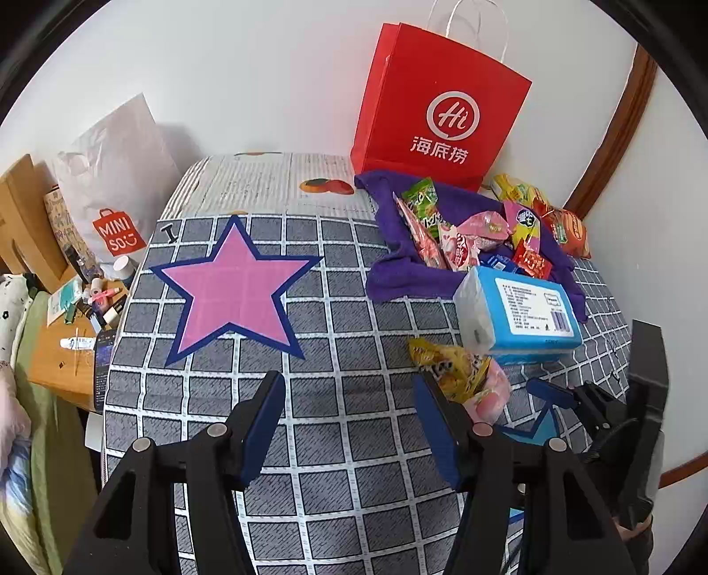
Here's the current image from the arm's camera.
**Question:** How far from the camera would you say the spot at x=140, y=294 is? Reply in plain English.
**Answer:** Roughly 0.224 m from the viewpoint.

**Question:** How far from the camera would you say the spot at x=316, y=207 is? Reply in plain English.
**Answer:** Roughly 0.349 m from the viewpoint.

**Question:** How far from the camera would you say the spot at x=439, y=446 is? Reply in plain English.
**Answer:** Roughly 0.079 m from the viewpoint.

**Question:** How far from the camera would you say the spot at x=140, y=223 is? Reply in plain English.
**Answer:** Roughly 0.331 m from the viewpoint.

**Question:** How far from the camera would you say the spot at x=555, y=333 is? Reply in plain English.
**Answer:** Roughly 0.228 m from the viewpoint.

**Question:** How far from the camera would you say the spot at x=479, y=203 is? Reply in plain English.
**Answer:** Roughly 0.412 m from the viewpoint.

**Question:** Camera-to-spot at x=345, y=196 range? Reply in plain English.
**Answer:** It's 0.379 m away.

